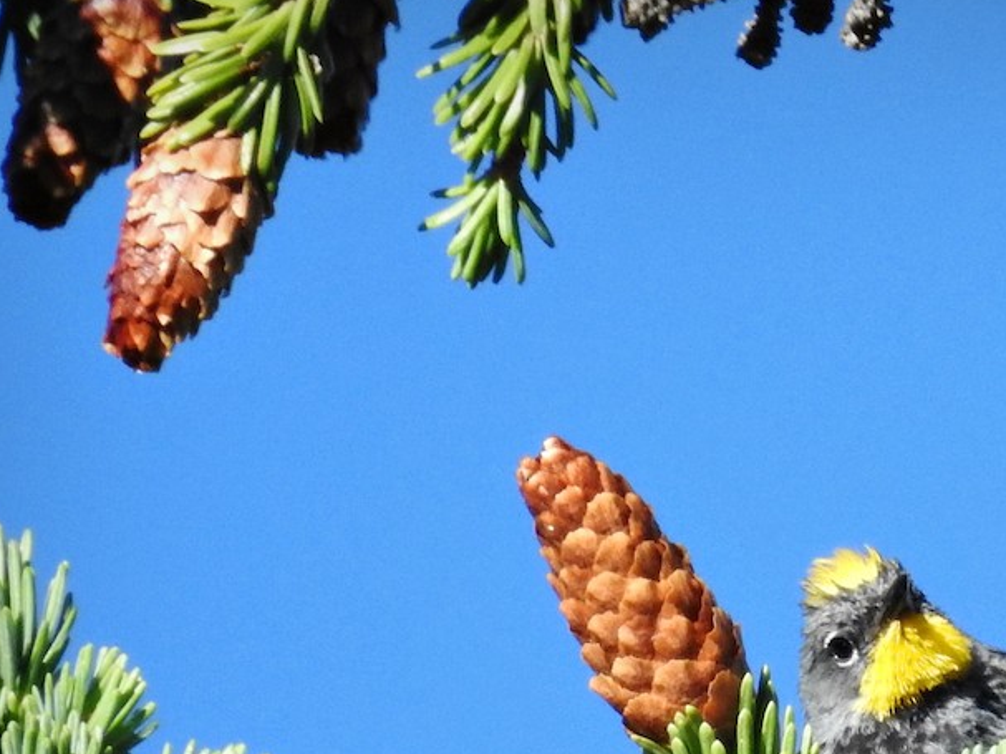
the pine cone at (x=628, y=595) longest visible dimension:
0.05m
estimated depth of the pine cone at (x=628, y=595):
0.41m
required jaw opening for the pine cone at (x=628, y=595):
0.02m
